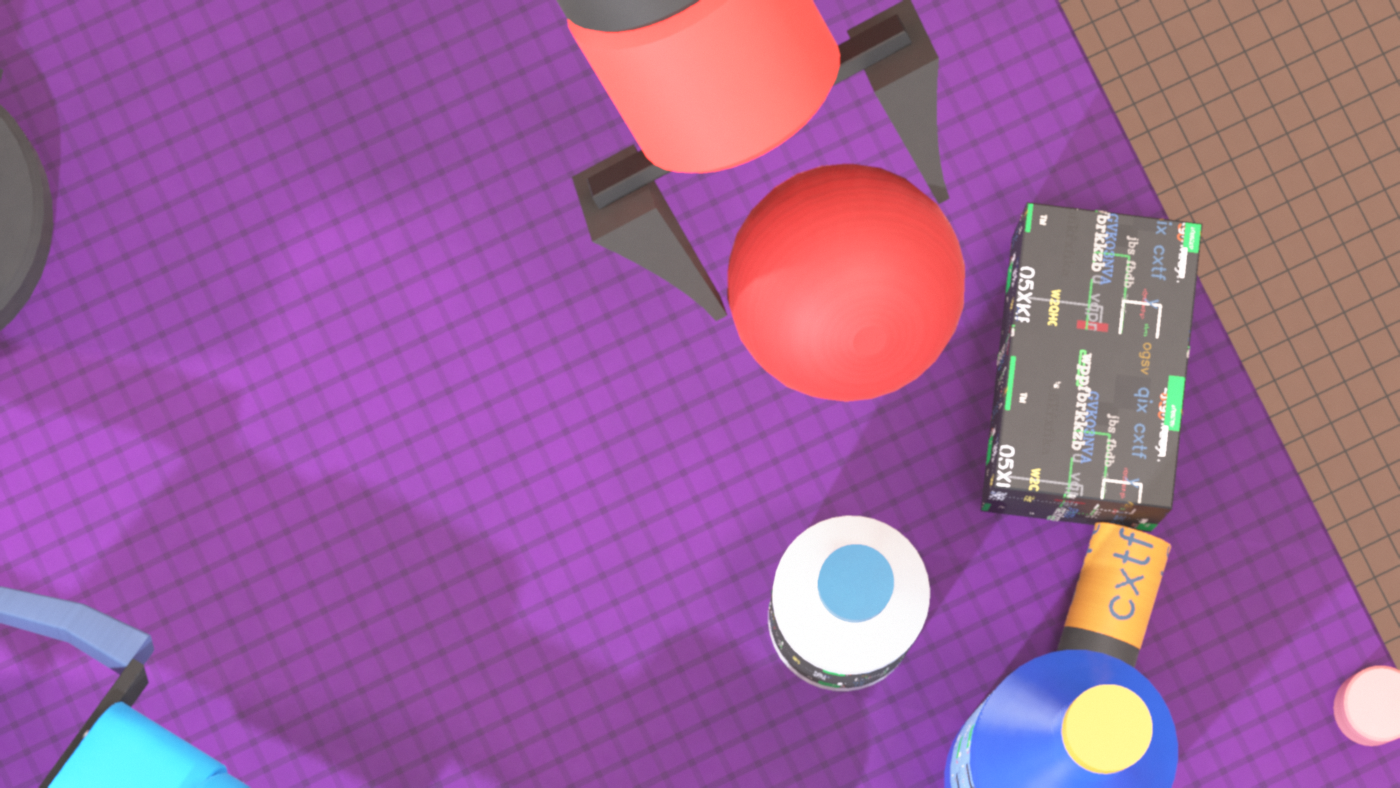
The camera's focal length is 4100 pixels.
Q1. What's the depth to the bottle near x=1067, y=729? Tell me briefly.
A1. It's about 1.43m away.

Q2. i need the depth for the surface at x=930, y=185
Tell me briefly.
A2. Approximately 1.40m.

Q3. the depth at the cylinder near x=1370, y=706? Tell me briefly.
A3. Depth: 1.70m.

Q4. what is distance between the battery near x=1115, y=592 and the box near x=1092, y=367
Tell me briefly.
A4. roughly 0.10m

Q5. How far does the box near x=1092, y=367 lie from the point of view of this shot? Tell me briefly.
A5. I'd say 1.67m.

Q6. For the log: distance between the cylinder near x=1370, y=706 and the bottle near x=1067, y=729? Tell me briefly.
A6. Somewhere around 0.31m.

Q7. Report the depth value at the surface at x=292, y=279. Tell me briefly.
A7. About 1.76m.

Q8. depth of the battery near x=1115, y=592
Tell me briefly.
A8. 1.71m, roughly.

